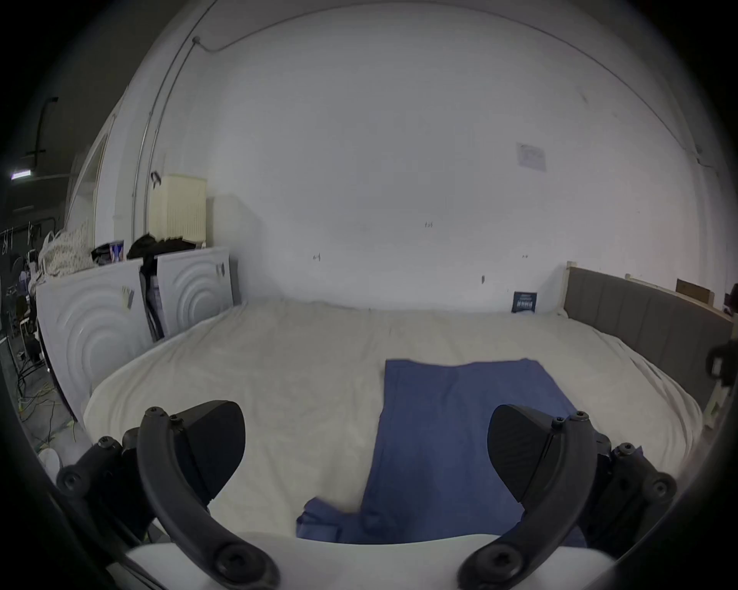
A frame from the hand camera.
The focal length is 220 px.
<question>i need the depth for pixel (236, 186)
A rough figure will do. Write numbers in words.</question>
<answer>One hundred twenty-three centimetres.</answer>
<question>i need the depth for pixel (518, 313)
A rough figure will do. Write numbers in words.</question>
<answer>One hundred eight centimetres.</answer>
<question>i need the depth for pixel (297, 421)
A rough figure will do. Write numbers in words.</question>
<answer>Thirty-eight centimetres.</answer>
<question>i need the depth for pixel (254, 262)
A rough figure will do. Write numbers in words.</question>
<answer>One hundred thirty-four centimetres.</answer>
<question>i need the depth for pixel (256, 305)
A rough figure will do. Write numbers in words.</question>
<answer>One hundred eight centimetres.</answer>
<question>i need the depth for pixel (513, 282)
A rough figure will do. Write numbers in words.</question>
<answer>One hundred thirteen centimetres.</answer>
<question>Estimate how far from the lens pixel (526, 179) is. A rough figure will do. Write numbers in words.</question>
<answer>Ninety-seven centimetres.</answer>
